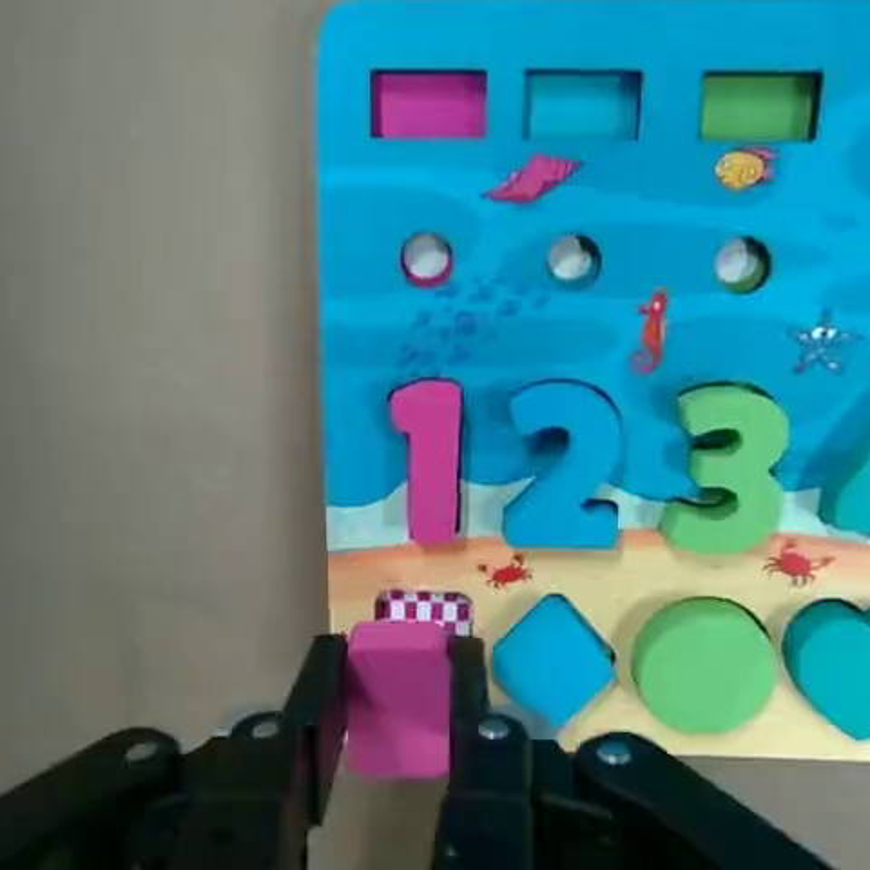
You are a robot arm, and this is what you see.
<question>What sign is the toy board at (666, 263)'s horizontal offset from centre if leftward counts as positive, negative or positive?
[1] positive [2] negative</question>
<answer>[2]</answer>
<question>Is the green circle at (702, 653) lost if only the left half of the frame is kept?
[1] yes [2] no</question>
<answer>[1]</answer>
